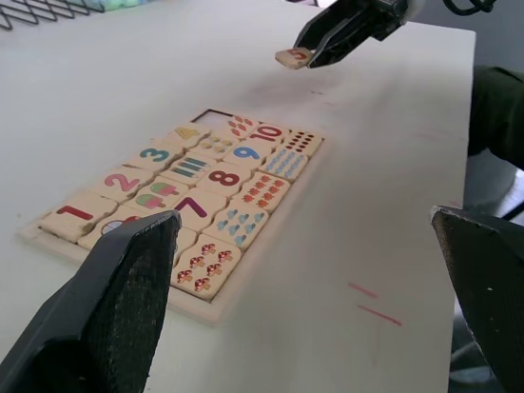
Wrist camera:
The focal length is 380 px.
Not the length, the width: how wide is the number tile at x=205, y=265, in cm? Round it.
around 3 cm
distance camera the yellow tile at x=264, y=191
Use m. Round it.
around 0.25 m
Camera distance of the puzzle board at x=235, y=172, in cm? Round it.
around 26 cm
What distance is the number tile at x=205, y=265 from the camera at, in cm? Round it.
around 19 cm
